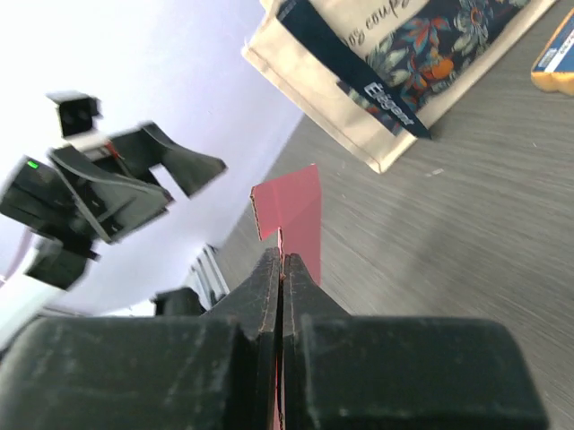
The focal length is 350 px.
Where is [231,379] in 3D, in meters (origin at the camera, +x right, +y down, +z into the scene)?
(-0.006, 0.019, 0.039)

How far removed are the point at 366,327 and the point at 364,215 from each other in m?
0.49

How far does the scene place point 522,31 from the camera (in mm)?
431

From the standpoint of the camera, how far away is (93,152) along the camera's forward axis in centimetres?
33.7

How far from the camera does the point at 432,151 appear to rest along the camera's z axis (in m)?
0.47

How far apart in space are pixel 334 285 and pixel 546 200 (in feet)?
0.90

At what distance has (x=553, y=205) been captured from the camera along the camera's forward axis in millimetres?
329

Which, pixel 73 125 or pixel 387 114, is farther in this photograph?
pixel 387 114

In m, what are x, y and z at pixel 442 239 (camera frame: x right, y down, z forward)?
(0.178, 0.029, 0.404)

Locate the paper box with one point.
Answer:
[298,208]

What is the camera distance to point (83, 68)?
0.67 meters

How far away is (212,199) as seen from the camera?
87.2 centimetres

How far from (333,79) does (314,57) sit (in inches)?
1.41

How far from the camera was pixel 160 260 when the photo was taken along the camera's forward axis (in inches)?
34.83

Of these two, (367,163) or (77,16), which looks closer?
(367,163)

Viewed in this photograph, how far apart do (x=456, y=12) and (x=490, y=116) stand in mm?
126

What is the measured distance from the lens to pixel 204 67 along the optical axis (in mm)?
746

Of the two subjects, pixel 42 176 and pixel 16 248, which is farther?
pixel 16 248
